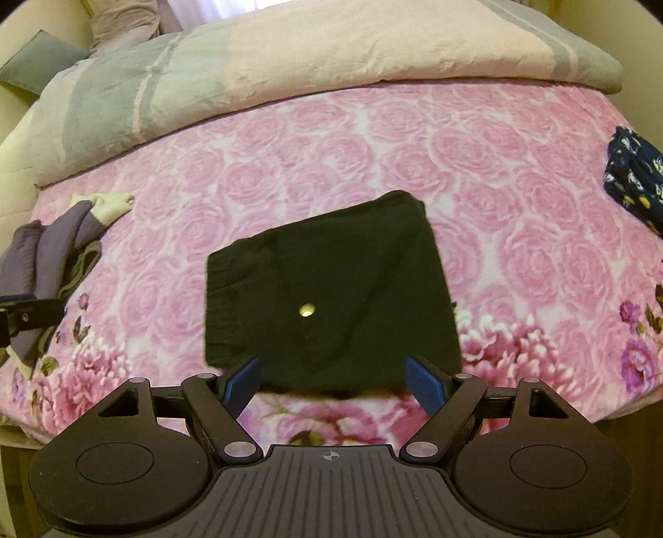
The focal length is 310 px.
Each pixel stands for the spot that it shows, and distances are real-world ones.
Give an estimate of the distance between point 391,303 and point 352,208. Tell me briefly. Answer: About 13.7 cm, straight-line.
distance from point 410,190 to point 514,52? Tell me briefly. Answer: I'd say 55.7 cm.
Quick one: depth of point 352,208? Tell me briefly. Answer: I'd say 39.5 cm.
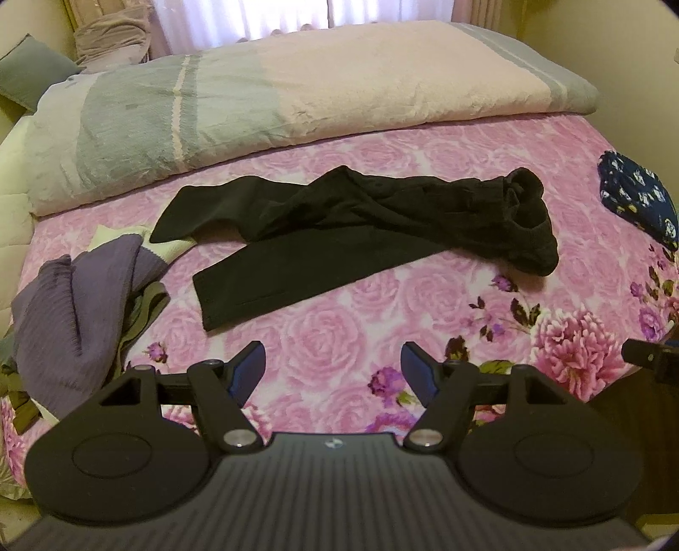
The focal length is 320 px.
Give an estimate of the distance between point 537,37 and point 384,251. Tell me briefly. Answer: About 233.0 cm, straight-line.
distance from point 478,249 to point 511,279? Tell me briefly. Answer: I'd say 8.8 cm.
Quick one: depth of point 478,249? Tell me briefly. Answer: I'd say 53.1 cm.
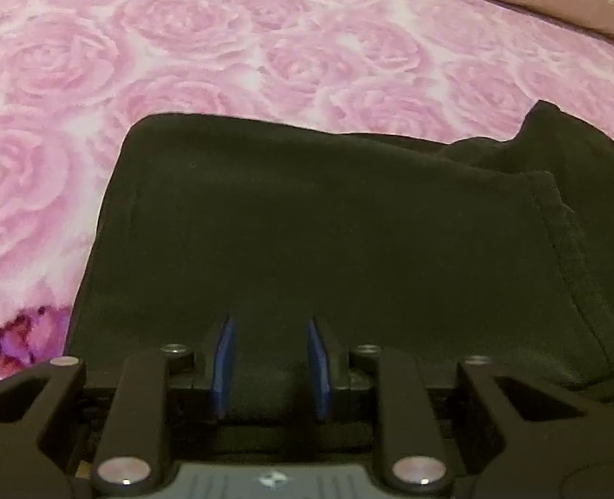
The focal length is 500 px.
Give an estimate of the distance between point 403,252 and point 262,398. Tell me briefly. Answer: About 10.5 cm, straight-line.
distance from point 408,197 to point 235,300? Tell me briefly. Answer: I'd say 11.0 cm.
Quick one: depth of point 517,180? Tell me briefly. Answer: I'd say 28.8 cm.
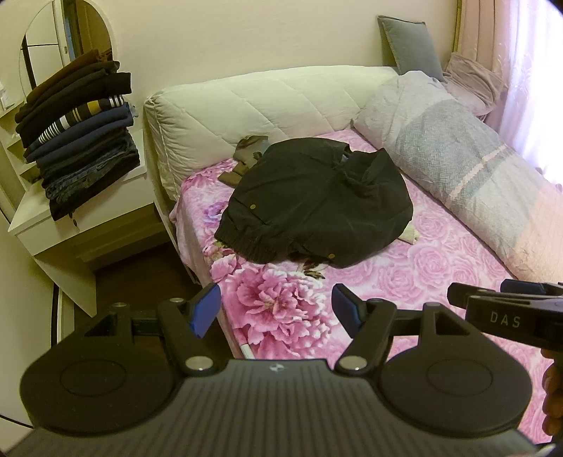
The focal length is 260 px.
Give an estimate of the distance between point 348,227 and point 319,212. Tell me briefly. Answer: About 8.0 cm, straight-line.
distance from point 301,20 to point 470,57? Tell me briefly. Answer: I'd say 138.4 cm.
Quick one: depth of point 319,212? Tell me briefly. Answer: I'd say 62.6 cm.
